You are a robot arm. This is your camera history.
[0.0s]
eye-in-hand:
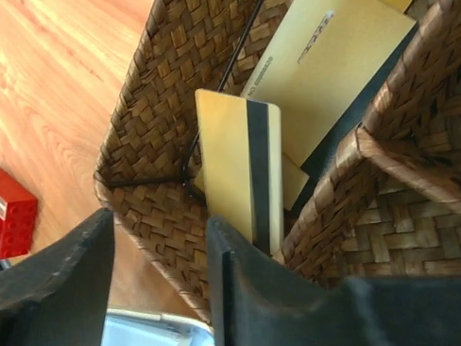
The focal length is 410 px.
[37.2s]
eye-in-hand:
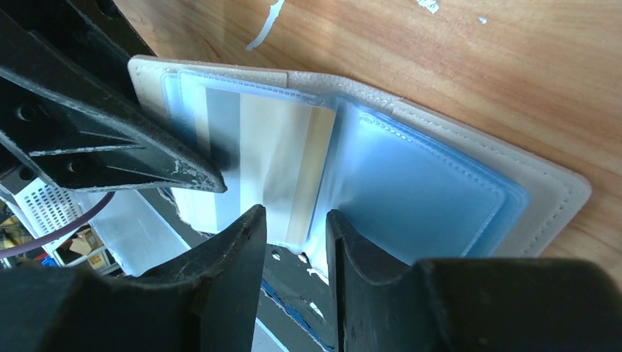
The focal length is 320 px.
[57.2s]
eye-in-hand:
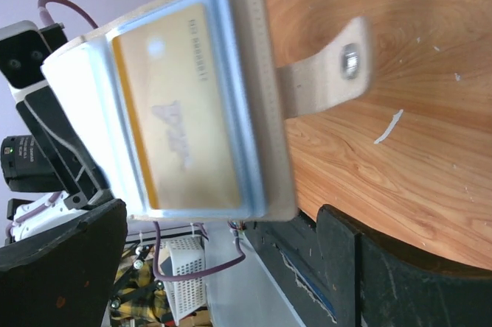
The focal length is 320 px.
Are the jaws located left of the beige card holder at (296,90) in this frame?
yes
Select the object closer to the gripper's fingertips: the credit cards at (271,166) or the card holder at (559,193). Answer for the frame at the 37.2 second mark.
the credit cards
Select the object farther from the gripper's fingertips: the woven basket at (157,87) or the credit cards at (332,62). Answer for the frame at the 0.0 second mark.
the credit cards
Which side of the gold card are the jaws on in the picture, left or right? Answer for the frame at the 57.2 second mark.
right
